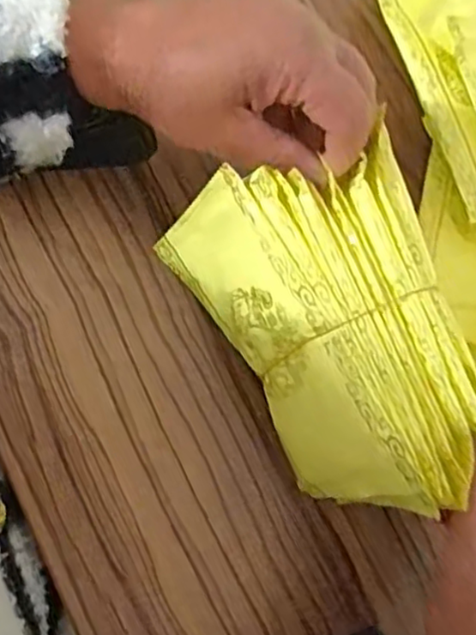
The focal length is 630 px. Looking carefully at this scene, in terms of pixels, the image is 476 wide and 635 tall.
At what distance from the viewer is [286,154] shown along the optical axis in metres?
0.303

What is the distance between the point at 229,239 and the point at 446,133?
0.547 ft

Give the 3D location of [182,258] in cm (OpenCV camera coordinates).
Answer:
(-3.4, -3.4, 35.9)

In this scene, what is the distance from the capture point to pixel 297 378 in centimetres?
32.0

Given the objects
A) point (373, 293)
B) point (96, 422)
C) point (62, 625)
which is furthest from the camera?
point (62, 625)

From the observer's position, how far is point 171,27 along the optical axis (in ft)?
0.906

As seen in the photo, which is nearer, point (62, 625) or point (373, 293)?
point (373, 293)

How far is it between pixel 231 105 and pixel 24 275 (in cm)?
15.1

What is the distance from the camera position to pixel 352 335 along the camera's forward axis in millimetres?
304

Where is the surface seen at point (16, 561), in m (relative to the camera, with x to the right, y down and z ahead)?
(-0.115, 0.126, 0.315)

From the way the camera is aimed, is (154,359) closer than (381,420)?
No

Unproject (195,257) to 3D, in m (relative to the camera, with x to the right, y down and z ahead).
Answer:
(-0.026, -0.033, 0.351)

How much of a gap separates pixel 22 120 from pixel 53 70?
0.028 meters

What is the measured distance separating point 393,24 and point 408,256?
18.9 centimetres

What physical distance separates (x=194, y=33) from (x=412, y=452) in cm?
20.9

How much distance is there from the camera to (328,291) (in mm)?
306

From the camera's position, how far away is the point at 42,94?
266 millimetres

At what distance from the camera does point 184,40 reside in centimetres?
27.2

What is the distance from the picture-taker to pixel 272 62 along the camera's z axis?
26.8 cm

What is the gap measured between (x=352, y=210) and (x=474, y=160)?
126 millimetres

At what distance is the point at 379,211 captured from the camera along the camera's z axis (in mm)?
320

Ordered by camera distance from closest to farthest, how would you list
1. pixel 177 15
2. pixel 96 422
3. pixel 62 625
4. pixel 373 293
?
pixel 177 15 < pixel 373 293 < pixel 96 422 < pixel 62 625
